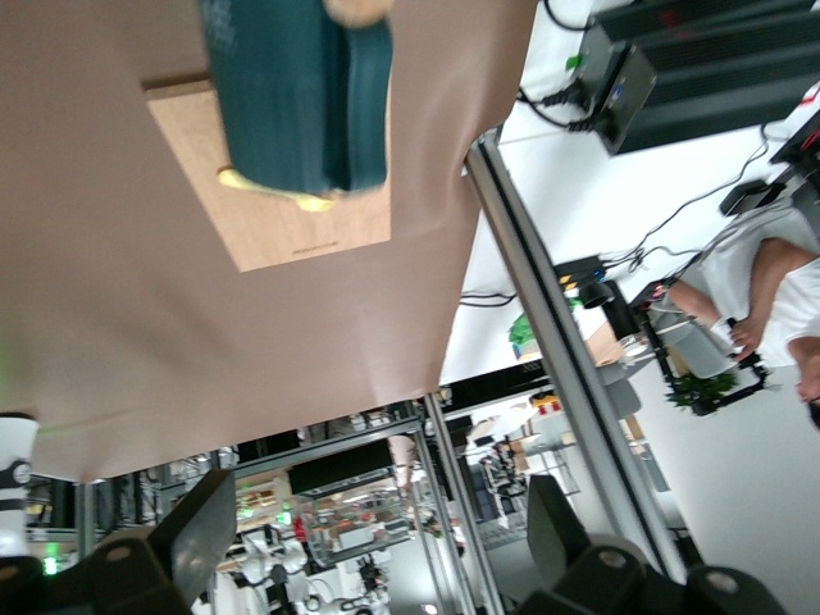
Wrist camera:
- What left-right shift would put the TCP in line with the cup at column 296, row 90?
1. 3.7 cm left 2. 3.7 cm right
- 1
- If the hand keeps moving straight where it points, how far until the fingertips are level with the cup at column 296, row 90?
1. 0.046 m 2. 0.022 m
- 1
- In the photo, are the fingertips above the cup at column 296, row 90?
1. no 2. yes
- 1
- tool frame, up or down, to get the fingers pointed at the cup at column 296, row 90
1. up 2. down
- 1
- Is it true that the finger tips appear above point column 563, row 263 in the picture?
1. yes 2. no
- 2
